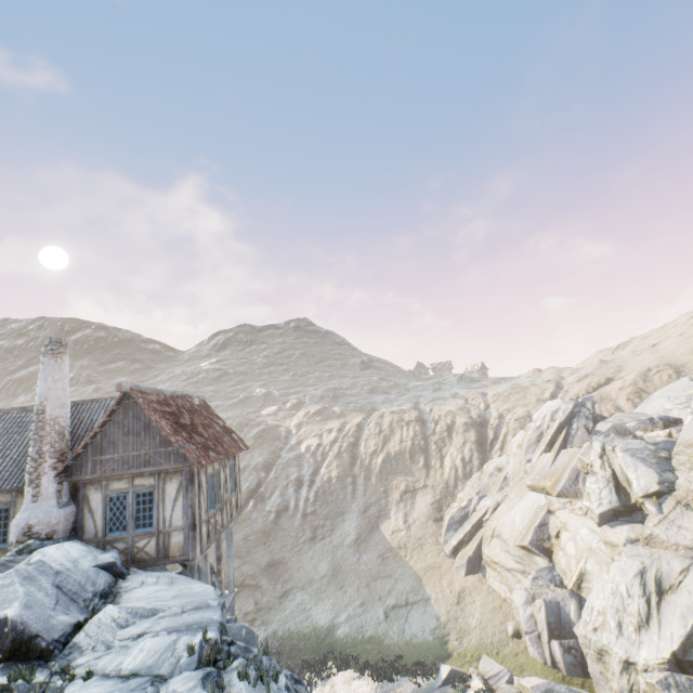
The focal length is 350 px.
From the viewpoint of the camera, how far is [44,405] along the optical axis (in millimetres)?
11781

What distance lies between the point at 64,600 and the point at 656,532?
80.3ft

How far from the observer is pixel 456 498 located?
33969 mm

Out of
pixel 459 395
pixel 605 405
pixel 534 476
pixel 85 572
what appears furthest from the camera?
pixel 459 395

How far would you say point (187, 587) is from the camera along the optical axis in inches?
371

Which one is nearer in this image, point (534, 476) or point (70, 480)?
point (70, 480)

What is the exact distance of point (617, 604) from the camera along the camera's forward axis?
626 inches

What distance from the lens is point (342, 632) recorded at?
22.1 metres

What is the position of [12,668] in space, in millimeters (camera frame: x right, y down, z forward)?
(-5916, 5705, 6137)

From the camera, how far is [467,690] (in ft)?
54.5

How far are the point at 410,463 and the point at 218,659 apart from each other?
36.7 metres

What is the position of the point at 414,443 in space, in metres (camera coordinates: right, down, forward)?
(8.62, 12.34, 44.12)

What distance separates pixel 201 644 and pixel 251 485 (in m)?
36.3

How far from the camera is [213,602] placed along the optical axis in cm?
805

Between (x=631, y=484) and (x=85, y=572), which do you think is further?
(x=631, y=484)

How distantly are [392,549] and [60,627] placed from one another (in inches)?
1064

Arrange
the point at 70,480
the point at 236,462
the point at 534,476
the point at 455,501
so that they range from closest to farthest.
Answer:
the point at 70,480, the point at 236,462, the point at 534,476, the point at 455,501

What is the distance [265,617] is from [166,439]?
63.8 ft

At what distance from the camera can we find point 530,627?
739 inches

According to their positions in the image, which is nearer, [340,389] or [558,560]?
[558,560]

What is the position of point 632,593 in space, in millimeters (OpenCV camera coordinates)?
(13109, 11325, 15859)

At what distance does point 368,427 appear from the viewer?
51.6m

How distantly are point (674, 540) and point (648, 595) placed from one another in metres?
3.22
